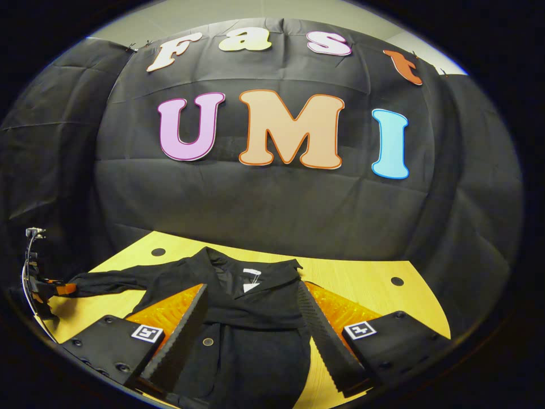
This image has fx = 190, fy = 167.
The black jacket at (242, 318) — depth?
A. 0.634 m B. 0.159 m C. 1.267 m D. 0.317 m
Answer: D
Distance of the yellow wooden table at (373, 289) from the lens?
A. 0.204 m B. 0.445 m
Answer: B
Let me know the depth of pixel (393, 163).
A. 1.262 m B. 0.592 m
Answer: B
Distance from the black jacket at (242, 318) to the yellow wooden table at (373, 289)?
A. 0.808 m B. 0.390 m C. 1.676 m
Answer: B
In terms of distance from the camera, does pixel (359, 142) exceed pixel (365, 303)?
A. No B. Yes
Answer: B
